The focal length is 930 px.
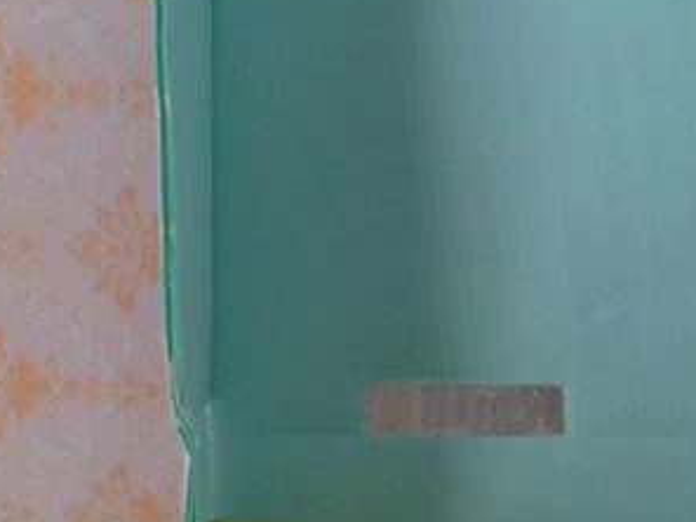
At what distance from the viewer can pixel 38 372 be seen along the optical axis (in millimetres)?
432

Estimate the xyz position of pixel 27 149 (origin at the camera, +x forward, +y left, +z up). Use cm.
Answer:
(39.8, 14.4, 5.0)

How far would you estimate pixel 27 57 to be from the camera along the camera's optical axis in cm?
38.6

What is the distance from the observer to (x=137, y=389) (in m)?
0.445

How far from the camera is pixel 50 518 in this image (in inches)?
18.02

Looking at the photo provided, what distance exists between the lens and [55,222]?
41.1cm

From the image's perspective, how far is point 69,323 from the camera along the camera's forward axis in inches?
16.83

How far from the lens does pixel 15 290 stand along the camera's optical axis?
0.417 metres

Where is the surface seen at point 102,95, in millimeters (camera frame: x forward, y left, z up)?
(398, 109, 74)

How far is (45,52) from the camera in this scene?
1.269ft

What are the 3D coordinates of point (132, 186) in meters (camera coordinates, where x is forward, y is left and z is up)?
(0.414, 0.098, 0.034)

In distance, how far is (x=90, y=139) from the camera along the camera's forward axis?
1.323 ft
